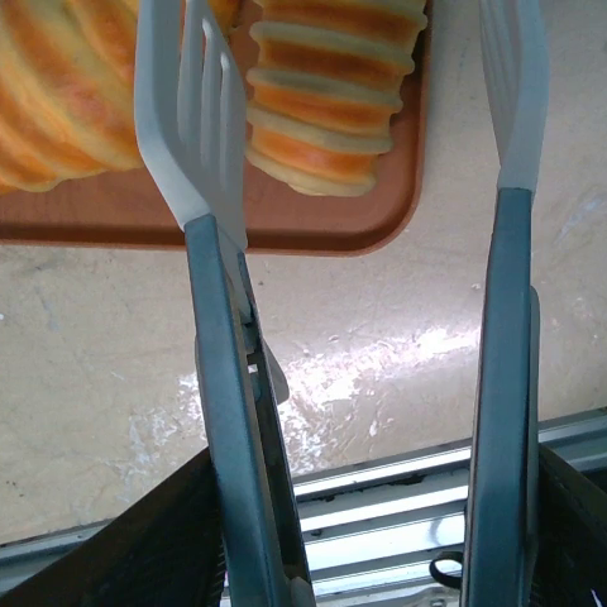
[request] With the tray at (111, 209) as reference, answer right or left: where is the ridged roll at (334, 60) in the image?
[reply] right
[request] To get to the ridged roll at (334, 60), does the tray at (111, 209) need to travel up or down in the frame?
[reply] up
